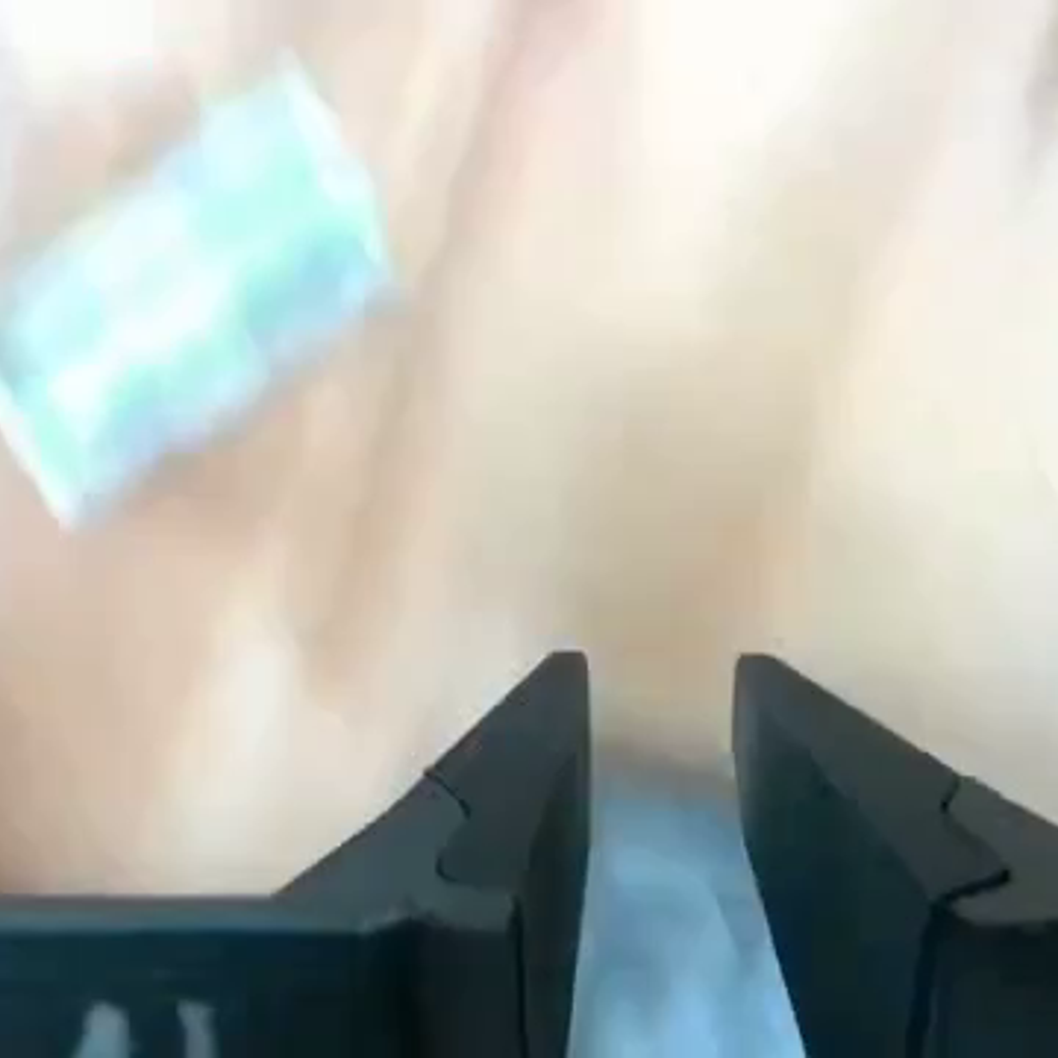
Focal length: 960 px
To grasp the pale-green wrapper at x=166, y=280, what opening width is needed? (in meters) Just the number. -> 0.050
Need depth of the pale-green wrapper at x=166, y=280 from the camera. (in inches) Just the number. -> 7.6
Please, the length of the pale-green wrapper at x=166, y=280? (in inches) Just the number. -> 3.7
